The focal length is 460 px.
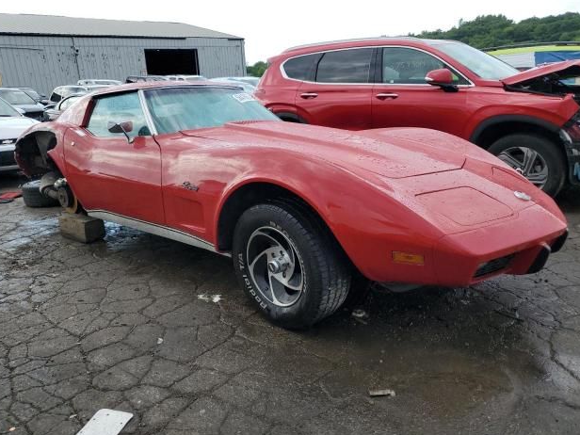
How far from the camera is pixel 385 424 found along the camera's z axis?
1.94m

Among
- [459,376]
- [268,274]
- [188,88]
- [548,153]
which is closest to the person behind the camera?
[459,376]

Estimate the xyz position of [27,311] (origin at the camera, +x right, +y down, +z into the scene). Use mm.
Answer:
(-1749, 625, 3071)

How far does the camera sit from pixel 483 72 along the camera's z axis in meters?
4.97

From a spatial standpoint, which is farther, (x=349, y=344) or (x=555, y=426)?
(x=349, y=344)

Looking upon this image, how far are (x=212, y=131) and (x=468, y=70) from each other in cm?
310

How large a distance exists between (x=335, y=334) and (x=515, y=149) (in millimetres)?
3197

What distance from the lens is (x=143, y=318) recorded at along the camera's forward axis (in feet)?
9.54

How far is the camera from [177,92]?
11.9ft

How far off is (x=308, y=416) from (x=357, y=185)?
108cm

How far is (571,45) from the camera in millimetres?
8760

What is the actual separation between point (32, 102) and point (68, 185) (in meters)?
12.8

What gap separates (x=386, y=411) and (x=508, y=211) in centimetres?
114

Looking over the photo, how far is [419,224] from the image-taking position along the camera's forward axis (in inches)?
81.7

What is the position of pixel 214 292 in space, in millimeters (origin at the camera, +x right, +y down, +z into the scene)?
(-533, 527, 3245)

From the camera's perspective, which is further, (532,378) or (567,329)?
(567,329)

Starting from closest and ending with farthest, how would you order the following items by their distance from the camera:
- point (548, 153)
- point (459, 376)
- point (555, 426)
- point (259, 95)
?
point (555, 426)
point (459, 376)
point (548, 153)
point (259, 95)

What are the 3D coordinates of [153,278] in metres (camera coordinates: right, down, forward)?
(-1.04, 0.47, 3.53)

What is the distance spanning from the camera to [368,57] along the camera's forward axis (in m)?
5.42

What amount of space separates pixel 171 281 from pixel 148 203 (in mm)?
607

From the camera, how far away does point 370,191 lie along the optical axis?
221 cm

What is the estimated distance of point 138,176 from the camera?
336 centimetres

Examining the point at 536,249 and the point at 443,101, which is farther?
the point at 443,101
